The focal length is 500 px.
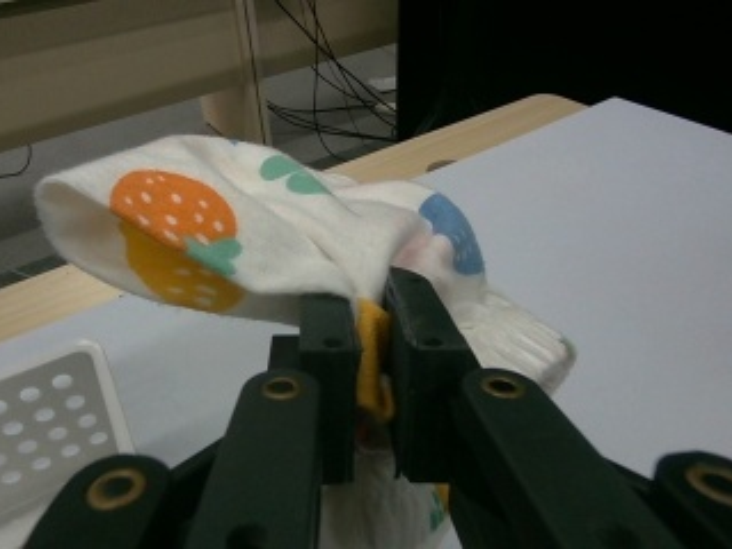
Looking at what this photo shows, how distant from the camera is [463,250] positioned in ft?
0.448

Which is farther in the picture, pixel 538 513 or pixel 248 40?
pixel 248 40

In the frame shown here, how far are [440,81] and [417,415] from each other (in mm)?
1589

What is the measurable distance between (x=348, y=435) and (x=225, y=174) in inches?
2.95

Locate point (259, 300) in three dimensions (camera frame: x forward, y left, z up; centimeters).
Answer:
(9.7, 2.1, -0.5)

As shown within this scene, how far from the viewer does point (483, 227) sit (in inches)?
17.57

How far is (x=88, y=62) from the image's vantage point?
139.7 cm

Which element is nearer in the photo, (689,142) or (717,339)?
(717,339)

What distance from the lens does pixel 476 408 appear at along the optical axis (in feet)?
0.218

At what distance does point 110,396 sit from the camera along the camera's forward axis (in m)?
0.202

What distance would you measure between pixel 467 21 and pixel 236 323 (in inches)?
50.95

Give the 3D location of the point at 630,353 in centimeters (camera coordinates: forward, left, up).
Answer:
(33.8, -17.1, -5.1)

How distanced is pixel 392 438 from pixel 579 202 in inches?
17.39

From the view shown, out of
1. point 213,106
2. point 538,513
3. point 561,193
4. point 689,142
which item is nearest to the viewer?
point 538,513

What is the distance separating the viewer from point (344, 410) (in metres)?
0.078

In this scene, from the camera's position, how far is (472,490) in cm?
7.1

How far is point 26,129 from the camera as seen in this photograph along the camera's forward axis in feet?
4.549

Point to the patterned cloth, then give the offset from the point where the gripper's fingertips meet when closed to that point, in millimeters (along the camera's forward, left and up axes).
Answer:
[213,236], offset (-19, 29, 15)
